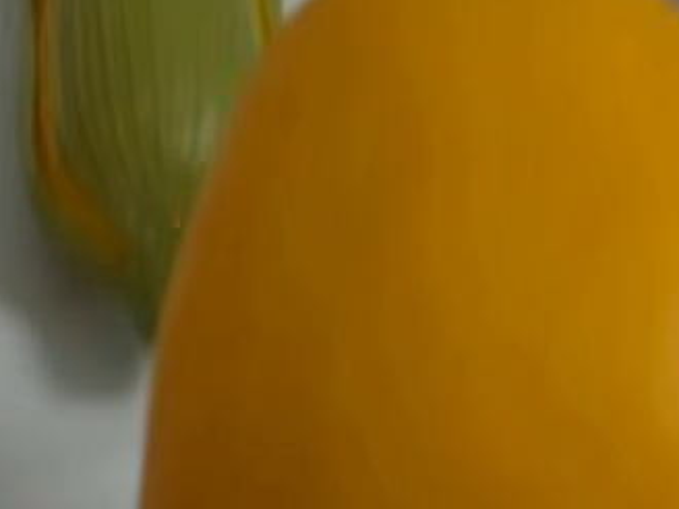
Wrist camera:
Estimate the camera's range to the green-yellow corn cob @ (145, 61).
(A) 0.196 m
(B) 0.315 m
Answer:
(A) 0.196 m
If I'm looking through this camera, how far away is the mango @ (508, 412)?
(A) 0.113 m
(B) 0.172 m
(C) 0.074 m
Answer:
(C) 0.074 m
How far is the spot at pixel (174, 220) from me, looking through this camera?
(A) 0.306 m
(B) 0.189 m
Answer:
(B) 0.189 m
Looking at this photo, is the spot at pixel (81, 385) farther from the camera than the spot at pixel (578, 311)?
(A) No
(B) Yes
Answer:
(B) Yes
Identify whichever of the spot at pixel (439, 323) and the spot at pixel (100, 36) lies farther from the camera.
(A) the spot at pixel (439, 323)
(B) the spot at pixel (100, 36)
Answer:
(B) the spot at pixel (100, 36)
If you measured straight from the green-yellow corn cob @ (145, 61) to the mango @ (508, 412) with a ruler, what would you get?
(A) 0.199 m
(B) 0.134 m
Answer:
(B) 0.134 m
